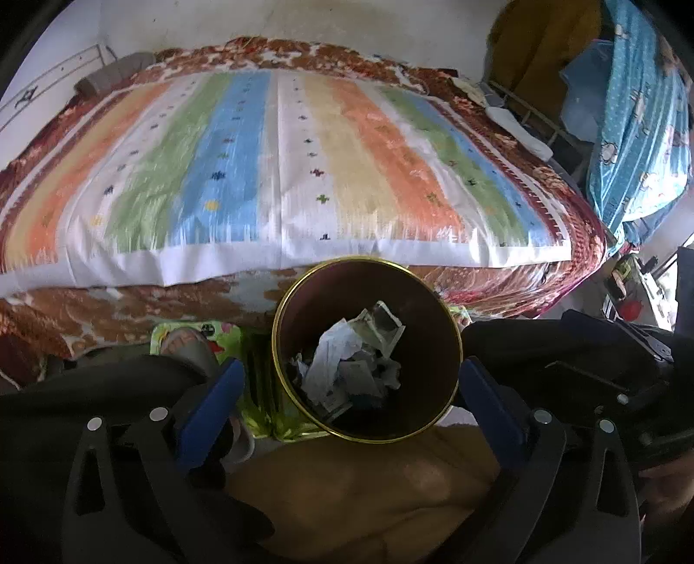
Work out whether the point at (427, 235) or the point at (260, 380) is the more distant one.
point at (260, 380)
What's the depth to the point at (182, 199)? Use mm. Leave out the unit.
288
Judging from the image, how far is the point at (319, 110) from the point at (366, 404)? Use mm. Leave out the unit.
644
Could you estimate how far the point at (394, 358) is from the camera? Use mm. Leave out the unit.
486
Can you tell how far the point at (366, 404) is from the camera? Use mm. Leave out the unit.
443
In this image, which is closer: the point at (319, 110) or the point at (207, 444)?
point at (207, 444)
